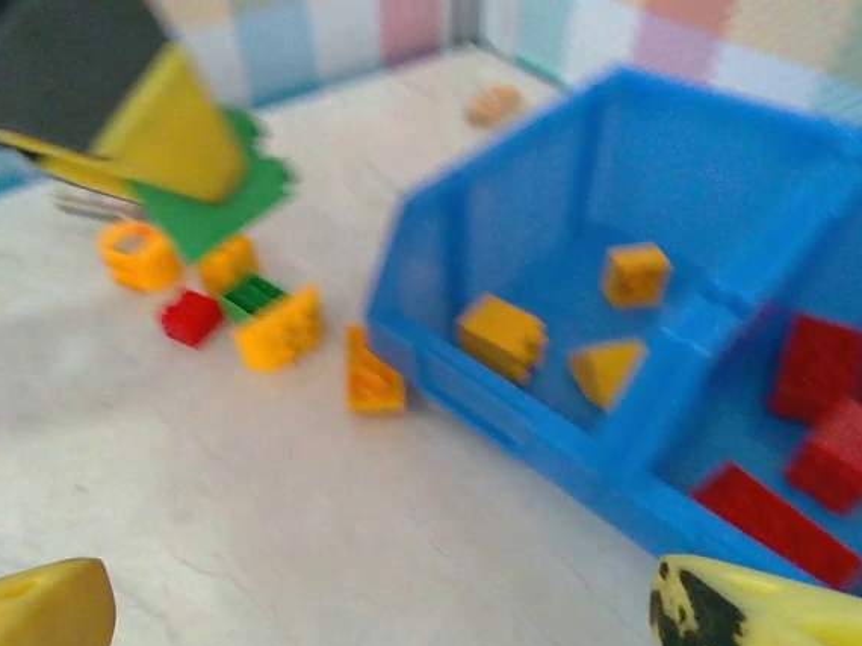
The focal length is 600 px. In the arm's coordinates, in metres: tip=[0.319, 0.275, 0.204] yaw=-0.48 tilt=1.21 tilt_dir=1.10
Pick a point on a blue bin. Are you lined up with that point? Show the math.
Blue bin: at (747, 189)
Going straight down, the gripper lands: below the image
Offset right in the image ≈ 0.228 m
Offset up in the image ≈ 0.290 m
Image right, in the arm's axes = (cos(yaw), sin(yaw)) = (cos(-0.48), sin(-0.48)) = (0.887, -0.462)
Image up, in the arm's axes = (-sin(yaw), cos(yaw)) = (0.462, 0.887)
Move = offset right × image right + offset up × image up = 0.228 × (0.887, -0.462) + 0.290 × (0.462, 0.887) = (0.336, 0.152) m
Goal = tip + move = (0.319, 0.275) + (0.336, 0.152) = (0.655, 0.427) m
Length of the move = √(0.336² + 0.152²) = 0.369 m
Lined up (within 0.02 m)? 0.369 ≥ 0.02, so no
